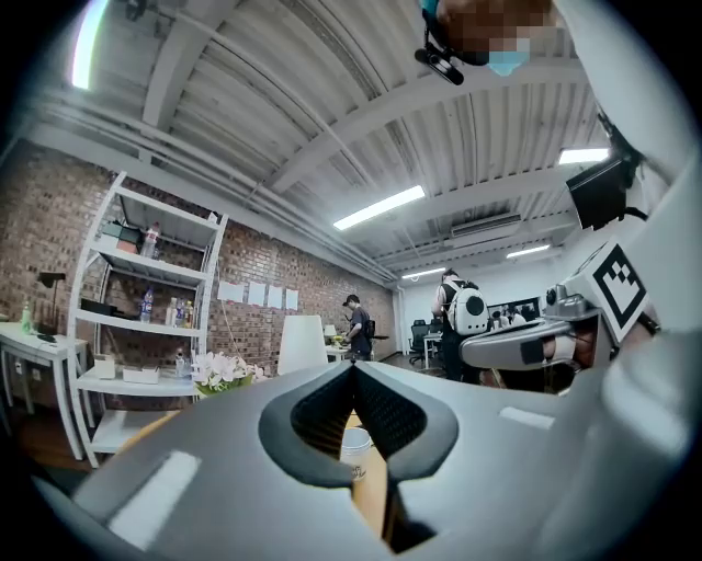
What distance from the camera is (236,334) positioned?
1581 mm

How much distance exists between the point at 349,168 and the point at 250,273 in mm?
1808

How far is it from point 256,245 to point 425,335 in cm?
436.9

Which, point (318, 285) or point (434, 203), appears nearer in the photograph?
point (434, 203)

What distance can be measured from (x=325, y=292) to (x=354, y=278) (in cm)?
111.9

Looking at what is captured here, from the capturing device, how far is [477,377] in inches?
48.53

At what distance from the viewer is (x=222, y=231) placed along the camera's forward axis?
1.123 metres

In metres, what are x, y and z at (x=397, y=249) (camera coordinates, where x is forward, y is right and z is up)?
(3.996, 1.190, 0.768)

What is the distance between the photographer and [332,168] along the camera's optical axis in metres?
1.829

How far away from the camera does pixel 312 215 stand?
273.0 cm

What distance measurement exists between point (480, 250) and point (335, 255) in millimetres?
3976

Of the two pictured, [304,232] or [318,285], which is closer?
[304,232]

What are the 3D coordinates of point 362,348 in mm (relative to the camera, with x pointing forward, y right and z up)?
(2363, 188, -1041)

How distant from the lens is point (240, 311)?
5.517 feet

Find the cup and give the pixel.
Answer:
[357, 444]

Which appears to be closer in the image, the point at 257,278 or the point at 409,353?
the point at 257,278

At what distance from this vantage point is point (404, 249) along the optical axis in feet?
13.124

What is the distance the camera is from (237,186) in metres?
1.499
